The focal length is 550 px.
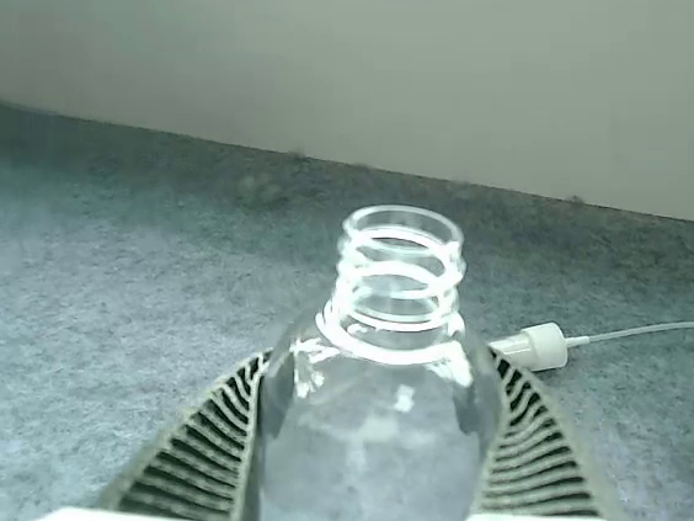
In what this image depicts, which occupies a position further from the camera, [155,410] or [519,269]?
[519,269]

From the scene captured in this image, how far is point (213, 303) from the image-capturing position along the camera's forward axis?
13.51 inches

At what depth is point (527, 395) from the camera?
0.108 m

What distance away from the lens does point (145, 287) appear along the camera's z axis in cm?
35.8

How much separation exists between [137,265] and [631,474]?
312 millimetres

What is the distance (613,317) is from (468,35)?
0.752 feet

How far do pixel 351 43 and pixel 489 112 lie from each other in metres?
0.125

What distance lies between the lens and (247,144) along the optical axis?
0.542m

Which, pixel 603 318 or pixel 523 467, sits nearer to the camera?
pixel 523 467

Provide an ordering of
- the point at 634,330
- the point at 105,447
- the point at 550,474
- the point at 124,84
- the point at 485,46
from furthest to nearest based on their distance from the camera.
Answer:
the point at 124,84
the point at 485,46
the point at 634,330
the point at 105,447
the point at 550,474

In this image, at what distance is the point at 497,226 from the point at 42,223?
1.122ft

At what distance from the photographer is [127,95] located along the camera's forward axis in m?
0.567

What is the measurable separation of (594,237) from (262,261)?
0.240 meters

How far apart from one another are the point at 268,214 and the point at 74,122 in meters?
0.307

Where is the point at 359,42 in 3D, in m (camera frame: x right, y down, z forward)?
(0.010, -0.176, 0.445)

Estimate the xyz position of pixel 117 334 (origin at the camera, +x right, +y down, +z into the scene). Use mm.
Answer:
(-130, 42, 322)

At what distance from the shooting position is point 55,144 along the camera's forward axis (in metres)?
0.550

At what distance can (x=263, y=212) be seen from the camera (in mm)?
436

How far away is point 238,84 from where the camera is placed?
1.673 ft

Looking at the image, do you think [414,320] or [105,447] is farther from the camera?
[105,447]

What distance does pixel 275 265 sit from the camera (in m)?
0.375

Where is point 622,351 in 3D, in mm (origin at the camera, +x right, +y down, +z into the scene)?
(152, 50, 303)

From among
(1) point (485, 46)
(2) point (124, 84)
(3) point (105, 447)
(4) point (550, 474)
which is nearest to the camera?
(4) point (550, 474)
